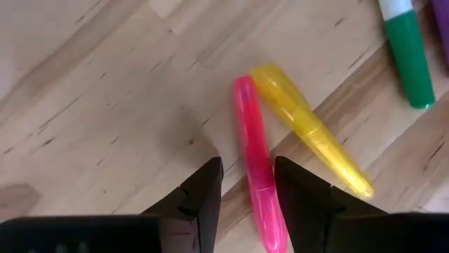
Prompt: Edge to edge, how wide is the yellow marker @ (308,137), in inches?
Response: approx. 0.5 inches

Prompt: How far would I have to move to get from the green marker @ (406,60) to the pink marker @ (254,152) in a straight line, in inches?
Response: approx. 3.4 inches

